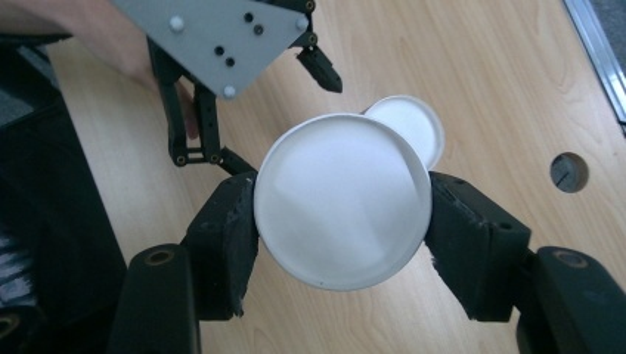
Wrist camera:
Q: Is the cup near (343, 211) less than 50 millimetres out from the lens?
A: no
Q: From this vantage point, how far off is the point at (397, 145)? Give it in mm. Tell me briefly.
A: The point at (397, 145) has a depth from the camera of 92 millimetres.
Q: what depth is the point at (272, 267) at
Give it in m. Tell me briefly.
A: The point at (272, 267) sits 0.356 metres from the camera.
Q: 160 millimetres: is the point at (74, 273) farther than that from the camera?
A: yes
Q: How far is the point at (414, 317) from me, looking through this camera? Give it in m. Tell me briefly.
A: Relative to the camera, the point at (414, 317) sits at a depth of 0.361 metres.
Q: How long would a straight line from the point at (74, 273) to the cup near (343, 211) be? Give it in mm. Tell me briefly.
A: The distance separating the point at (74, 273) and the cup near (343, 211) is roughly 416 millimetres.
